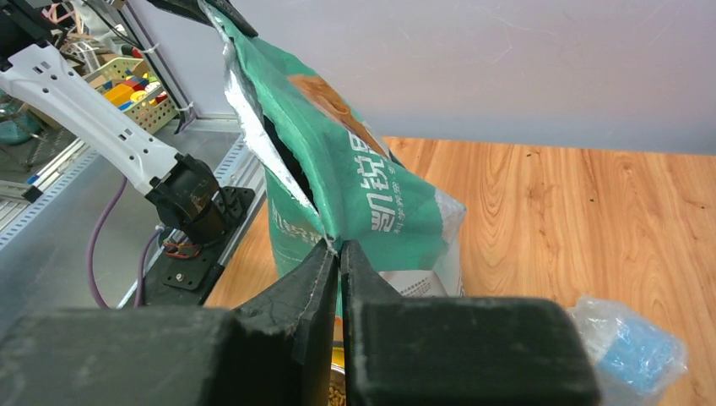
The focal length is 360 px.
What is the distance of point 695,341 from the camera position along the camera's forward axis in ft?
1.231

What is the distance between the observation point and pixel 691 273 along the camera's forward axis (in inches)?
16.50

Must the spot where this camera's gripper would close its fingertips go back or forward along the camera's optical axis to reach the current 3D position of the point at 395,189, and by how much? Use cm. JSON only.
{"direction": "forward", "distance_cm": 2.1}

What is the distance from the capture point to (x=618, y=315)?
20.5cm

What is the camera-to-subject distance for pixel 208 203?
0.534m

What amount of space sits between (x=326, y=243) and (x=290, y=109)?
0.055 metres

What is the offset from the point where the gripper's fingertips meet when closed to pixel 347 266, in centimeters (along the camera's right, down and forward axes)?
(0.4, 0.2, -4.0)

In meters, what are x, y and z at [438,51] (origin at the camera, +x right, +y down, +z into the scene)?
(0.133, -0.235, 0.567)

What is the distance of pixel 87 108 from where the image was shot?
1.382 ft

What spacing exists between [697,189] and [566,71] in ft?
0.775

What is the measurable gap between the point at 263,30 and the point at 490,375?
27.61 inches

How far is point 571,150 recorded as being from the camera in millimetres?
577

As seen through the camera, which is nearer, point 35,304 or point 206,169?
point 206,169

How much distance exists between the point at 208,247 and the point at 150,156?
17.0 cm

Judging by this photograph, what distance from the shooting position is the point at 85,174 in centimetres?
78.1

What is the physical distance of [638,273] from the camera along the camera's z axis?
430mm

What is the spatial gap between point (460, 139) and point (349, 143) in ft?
1.836

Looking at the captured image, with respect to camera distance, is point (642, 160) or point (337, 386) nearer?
point (337, 386)

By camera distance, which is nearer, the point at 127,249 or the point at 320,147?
the point at 320,147

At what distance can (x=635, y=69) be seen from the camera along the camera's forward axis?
1.652 feet

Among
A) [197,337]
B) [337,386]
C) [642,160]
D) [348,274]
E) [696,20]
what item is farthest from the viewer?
[642,160]

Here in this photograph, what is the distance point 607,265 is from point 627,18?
318 millimetres

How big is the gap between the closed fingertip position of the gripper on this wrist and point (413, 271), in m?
0.055

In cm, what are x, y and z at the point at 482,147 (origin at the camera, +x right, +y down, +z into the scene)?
(21.9, -9.1, 61.6)

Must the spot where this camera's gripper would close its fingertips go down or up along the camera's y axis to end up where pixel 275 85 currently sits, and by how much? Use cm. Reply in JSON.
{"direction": "up", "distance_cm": 6.7}

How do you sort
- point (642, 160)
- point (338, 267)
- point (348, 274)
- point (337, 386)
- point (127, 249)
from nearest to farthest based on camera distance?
point (348, 274), point (338, 267), point (337, 386), point (642, 160), point (127, 249)

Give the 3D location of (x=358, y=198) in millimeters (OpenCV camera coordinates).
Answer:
(2, -1, 152)
